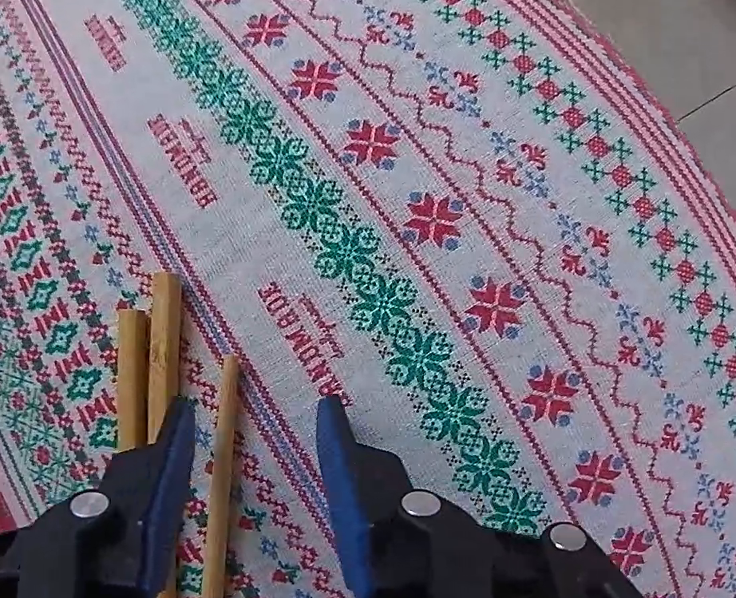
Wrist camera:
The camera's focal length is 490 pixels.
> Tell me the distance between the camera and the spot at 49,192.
About 5.8 inches
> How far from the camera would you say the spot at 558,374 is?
About 5.0 inches
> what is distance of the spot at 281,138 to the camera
About 5.6 inches
